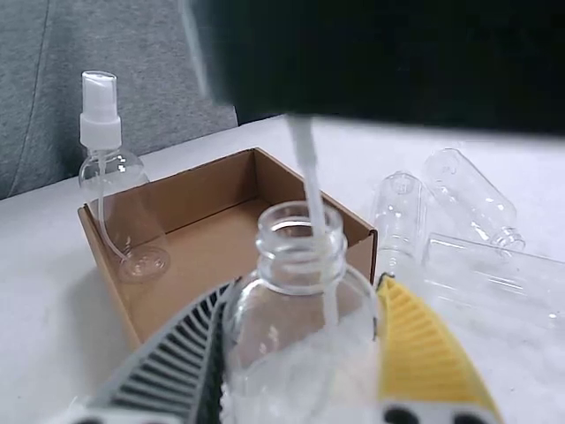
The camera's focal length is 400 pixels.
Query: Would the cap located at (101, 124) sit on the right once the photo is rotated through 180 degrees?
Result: yes
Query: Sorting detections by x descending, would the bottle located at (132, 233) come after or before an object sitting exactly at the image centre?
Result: after
